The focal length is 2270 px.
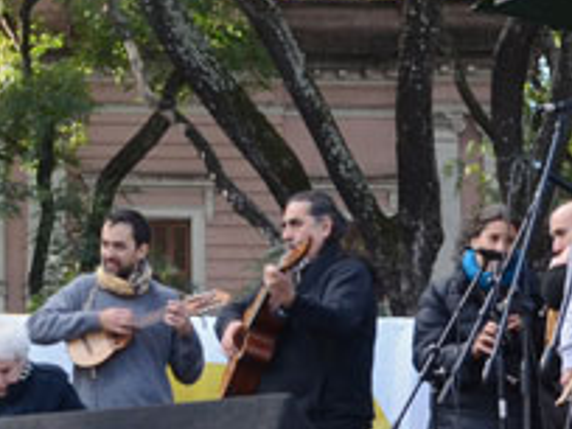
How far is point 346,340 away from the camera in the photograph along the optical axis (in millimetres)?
8413

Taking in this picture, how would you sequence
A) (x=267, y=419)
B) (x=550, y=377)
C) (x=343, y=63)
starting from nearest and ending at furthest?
(x=267, y=419) < (x=550, y=377) < (x=343, y=63)

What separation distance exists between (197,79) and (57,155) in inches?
239

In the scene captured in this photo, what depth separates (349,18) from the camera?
27.6m

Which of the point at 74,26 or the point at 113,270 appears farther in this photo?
the point at 74,26

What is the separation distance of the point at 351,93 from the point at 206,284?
2934mm

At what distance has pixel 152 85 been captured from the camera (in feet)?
76.1

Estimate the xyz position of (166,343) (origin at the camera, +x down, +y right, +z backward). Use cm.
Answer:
(53, -49, -936)

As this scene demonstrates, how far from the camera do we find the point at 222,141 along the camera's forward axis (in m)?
27.9

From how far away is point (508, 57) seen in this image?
18868 mm

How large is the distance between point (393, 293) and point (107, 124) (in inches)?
430

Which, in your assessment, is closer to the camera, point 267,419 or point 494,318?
point 267,419

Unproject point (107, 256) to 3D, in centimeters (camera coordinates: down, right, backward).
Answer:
(17, -73, -930)

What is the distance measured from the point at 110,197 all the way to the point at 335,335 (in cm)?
1632

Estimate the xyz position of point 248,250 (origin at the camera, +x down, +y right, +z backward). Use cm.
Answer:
(45, -47, -2807)

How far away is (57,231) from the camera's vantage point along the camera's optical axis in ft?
80.5

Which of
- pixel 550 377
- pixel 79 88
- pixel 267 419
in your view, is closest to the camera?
pixel 267 419

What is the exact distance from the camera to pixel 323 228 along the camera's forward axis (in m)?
8.63

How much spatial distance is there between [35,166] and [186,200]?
15.6 feet

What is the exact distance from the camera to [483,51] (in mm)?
27193

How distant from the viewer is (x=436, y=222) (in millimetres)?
17554

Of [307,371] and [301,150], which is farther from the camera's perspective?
[301,150]

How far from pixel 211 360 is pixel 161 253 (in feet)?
51.6
